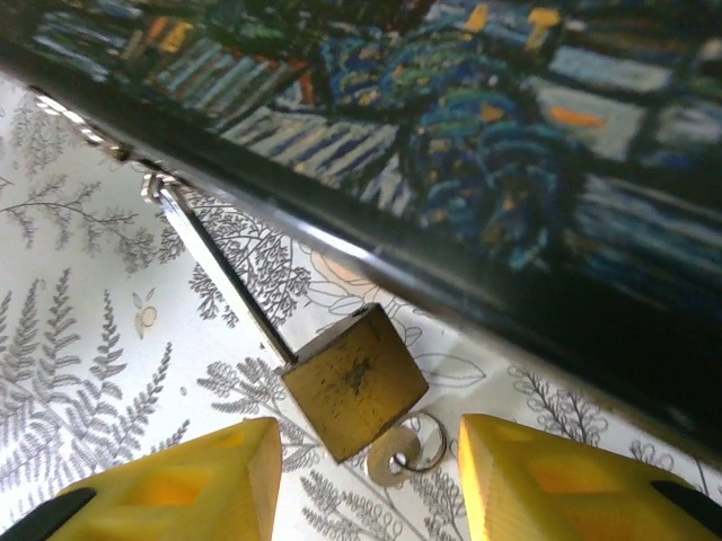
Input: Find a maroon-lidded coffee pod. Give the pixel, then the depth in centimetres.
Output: I'd need a view that shows the maroon-lidded coffee pod, and this one doesn't.
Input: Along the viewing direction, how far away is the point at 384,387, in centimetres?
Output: 9.7 cm
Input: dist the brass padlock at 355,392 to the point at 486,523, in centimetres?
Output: 3.5 cm
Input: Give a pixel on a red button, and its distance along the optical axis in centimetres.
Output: I'd need a view that shows the red button, and this one doesn't.
